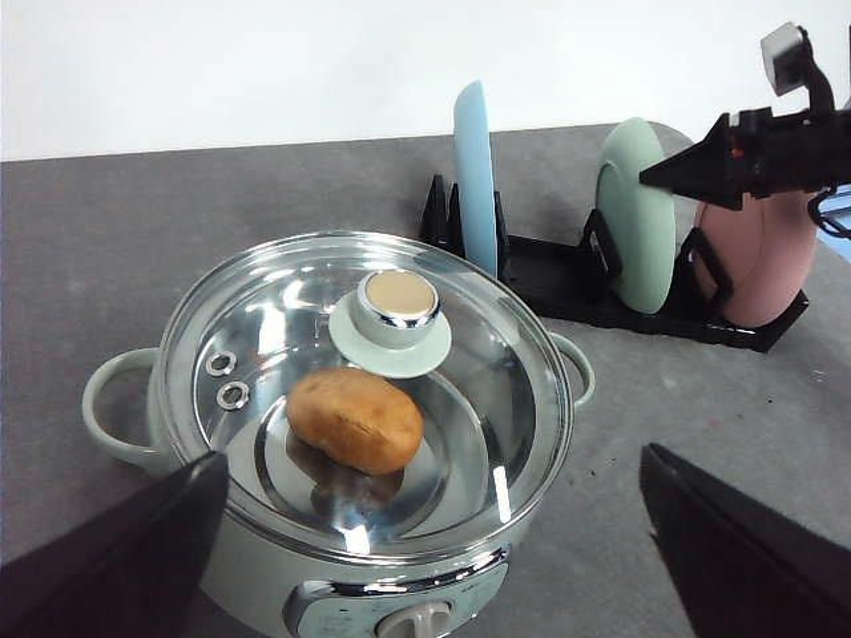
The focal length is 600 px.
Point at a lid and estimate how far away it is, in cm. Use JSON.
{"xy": [249, 331], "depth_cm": 38.9}
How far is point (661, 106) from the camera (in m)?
1.073
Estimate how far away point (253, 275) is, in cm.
39.2
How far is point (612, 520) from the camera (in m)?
0.488
